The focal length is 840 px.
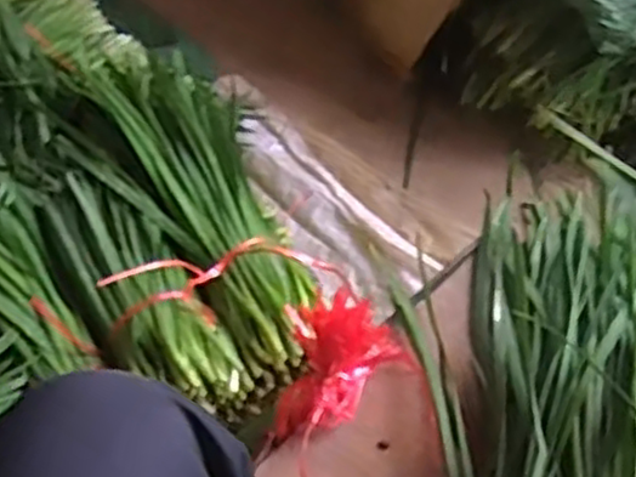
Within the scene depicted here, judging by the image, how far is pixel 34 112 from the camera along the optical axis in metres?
0.856

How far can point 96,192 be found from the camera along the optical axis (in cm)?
78.8

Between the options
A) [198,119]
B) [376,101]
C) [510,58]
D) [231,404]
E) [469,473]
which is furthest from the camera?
[376,101]

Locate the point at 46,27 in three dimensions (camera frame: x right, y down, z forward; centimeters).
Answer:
(-33.6, -26.2, 104.7)

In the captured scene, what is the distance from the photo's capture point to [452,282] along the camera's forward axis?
0.712m

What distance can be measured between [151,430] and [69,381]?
0.150 ft

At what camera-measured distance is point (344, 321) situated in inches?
23.09

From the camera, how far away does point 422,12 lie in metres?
1.081

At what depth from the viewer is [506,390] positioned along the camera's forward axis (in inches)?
24.15

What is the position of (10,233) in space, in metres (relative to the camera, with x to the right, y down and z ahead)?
(-0.280, -0.005, 0.773)

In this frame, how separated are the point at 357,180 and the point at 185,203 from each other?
12.65 inches

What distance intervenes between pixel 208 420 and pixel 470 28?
30.10 inches

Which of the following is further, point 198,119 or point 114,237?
point 198,119

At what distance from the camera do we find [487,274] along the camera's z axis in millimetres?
698

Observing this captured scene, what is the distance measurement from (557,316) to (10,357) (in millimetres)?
420

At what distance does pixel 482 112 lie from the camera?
1.118 metres

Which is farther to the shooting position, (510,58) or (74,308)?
(510,58)

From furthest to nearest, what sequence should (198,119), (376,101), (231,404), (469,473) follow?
(376,101) → (198,119) → (231,404) → (469,473)

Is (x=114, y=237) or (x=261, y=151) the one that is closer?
(x=114, y=237)

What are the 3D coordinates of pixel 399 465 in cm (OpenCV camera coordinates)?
(6.0, 16.6, 61.8)

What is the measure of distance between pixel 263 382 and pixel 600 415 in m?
0.272

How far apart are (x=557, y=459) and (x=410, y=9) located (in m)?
0.701

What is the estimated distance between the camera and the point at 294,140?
107.9cm
